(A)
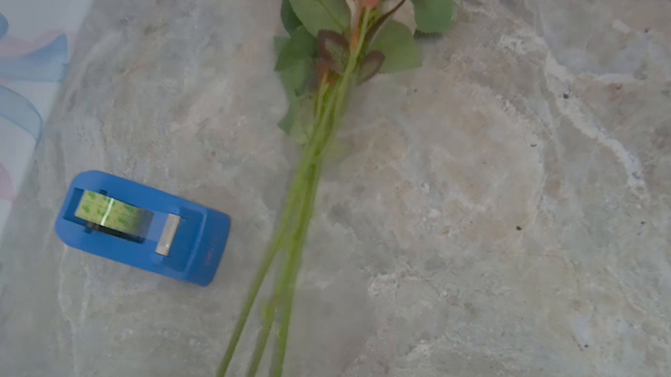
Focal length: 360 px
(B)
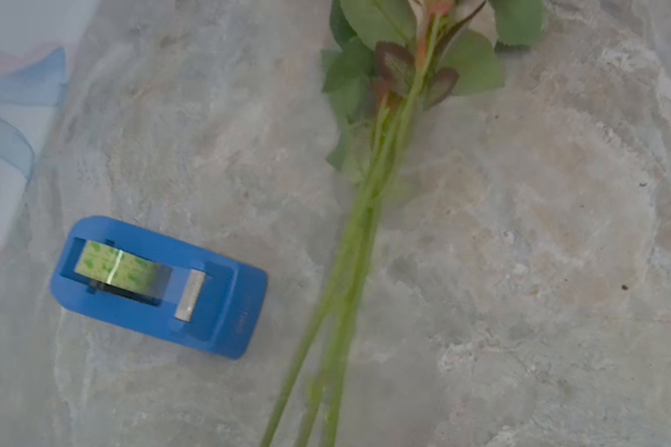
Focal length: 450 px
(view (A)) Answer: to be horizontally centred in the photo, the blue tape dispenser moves right.
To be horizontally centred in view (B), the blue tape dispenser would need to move right.
